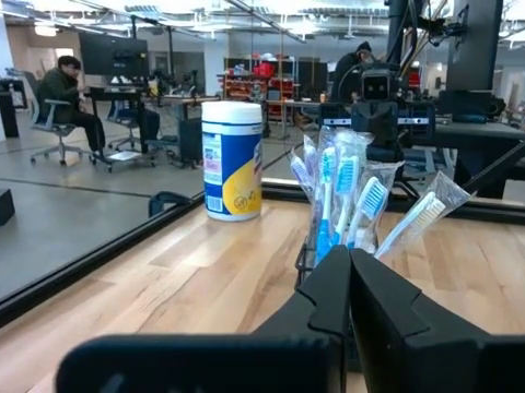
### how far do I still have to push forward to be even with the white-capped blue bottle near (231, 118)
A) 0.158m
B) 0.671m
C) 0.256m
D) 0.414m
D

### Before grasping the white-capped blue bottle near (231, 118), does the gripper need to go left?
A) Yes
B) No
A

